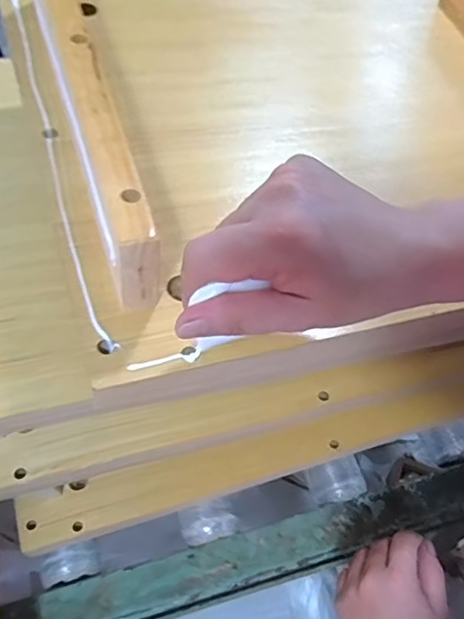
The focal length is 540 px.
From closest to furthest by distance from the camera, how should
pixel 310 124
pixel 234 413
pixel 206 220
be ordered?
pixel 206 220 → pixel 310 124 → pixel 234 413

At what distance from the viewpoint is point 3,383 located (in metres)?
0.381

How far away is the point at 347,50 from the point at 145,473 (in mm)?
434

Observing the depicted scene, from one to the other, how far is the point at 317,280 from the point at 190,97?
10.07 inches

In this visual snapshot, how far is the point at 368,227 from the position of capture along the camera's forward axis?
24.6 centimetres

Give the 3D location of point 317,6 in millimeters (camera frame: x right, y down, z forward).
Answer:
(79, -271, 535)

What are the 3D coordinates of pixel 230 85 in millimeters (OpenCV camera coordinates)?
(-1, -169, 450)

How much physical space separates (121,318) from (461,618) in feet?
3.940

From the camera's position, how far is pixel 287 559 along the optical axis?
52.0 centimetres

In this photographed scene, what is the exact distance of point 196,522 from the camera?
538 millimetres

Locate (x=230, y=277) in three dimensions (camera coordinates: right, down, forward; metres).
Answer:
(0.000, -0.012, 0.237)

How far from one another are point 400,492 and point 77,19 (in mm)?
499

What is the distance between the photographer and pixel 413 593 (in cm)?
37.3

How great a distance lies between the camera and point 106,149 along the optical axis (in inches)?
11.96

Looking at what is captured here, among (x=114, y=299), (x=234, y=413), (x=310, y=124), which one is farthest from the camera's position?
(x=234, y=413)

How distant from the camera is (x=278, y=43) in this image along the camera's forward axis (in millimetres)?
488

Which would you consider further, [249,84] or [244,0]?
[244,0]

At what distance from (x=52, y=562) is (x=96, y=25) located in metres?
0.483

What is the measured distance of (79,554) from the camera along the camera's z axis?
52.9cm

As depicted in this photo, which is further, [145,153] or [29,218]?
[29,218]

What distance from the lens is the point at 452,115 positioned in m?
0.463

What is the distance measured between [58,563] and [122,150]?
420 millimetres

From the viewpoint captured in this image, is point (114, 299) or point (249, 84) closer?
point (114, 299)
